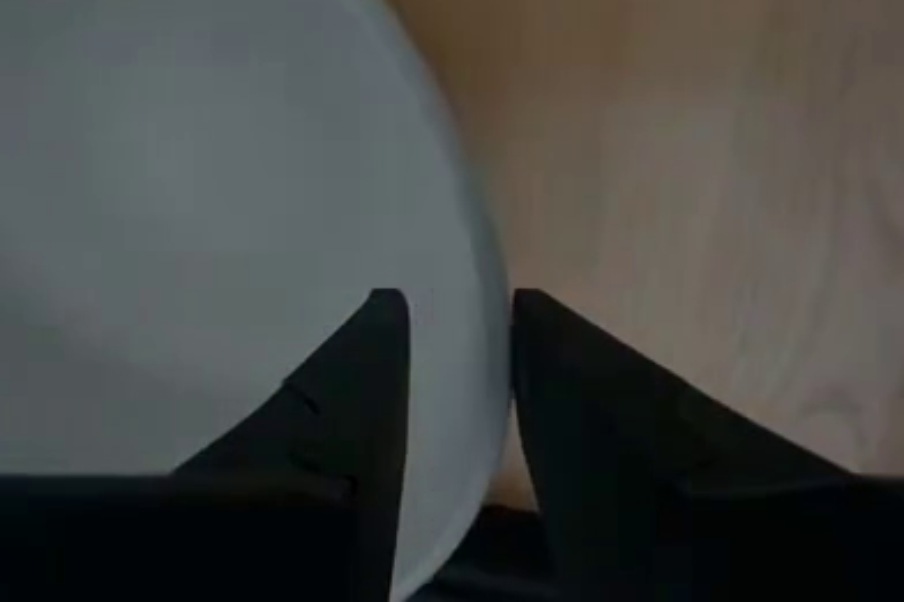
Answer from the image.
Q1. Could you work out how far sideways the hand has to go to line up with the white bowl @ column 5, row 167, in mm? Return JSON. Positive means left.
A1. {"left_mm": 103}

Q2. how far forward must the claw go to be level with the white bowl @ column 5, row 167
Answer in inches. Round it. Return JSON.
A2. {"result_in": 3}

